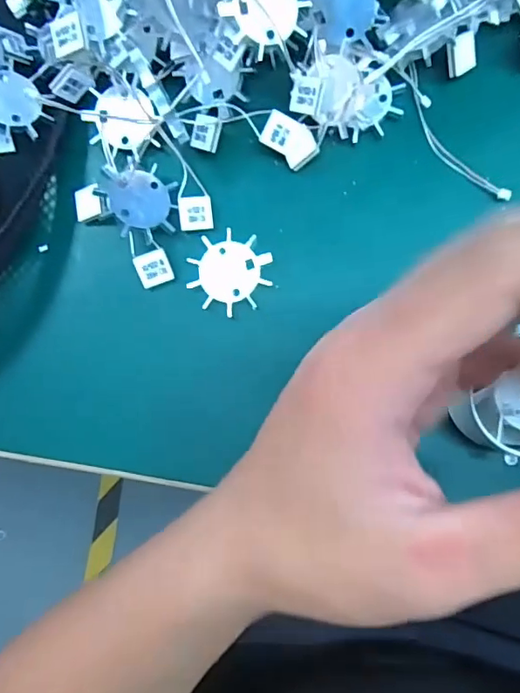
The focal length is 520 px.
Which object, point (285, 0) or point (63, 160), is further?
point (63, 160)

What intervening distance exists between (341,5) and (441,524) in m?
0.220

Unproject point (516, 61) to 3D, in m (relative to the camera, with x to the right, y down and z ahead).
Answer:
(0.120, -0.133, 0.245)

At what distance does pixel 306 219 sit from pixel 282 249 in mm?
19

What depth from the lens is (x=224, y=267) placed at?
25.0 centimetres

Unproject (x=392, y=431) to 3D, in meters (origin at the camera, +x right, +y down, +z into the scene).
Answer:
(0.033, 0.021, 0.133)

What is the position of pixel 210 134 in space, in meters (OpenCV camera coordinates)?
(-0.023, -0.100, 0.249)

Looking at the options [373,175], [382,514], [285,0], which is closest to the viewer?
[382,514]

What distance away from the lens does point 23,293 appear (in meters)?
0.261

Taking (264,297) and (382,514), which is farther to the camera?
(264,297)

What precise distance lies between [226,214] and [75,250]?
8.0cm

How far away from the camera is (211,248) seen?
25.3cm

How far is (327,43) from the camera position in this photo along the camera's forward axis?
23.7 centimetres

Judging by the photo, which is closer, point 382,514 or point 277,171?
point 382,514

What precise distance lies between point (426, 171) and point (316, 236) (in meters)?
0.061

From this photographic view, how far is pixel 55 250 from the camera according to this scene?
26.8cm

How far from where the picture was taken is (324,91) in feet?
0.783

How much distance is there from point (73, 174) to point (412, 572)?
24.2 cm

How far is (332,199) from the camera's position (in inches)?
10.03

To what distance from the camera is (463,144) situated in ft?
0.821

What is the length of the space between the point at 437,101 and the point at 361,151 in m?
0.042

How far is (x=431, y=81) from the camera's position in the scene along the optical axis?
0.248m

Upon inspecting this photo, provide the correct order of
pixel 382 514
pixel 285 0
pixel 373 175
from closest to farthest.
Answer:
pixel 382 514
pixel 285 0
pixel 373 175
